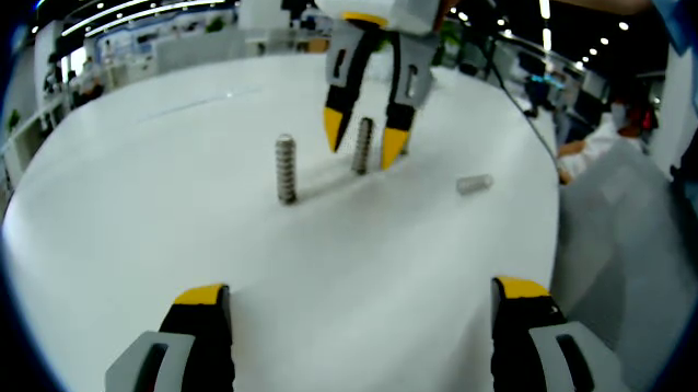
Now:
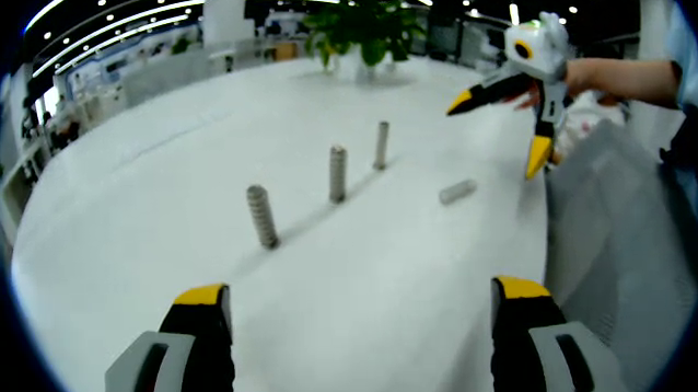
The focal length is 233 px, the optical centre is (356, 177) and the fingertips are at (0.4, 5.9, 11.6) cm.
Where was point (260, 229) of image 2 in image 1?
[282, 181]
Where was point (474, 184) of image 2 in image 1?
[491, 180]
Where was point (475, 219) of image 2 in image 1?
[488, 213]
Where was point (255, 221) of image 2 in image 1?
[278, 171]
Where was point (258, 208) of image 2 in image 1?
[285, 157]
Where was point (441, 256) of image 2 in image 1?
[454, 243]
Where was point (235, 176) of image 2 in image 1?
[260, 141]
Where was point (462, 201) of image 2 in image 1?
[478, 194]
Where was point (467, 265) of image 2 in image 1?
[478, 251]
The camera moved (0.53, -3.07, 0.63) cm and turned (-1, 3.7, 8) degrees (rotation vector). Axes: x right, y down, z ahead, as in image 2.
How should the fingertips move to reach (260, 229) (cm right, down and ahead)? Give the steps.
Match in image 1: (282, 181)
Lens distortion: too large to triangulate
Depth by eye ≈ 16.4 cm
Right of the camera ≈ -7.3 cm
Down from the camera ≈ 4.0 cm
From the fingertips = (right, down, depth) - fingertips = (-7.3, 4.0, 16.4) - (0.4, 5.9, 11.6) = (-7.7, -1.9, 4.8) cm
Is that point where the fingertips would close? no
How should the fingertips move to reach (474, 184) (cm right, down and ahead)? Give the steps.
Match in image 1: (491, 180)
Lens distortion: too large to triangulate
Depth by eye ≈ 25.2 cm
Right of the camera ≈ 13.9 cm
Down from the camera ≈ 0.8 cm
From the fingertips = (right, down, depth) - fingertips = (13.9, 0.8, 25.2) - (0.4, 5.9, 11.6) = (13.5, -5.1, 13.6) cm
Is that point where the fingertips would close? no
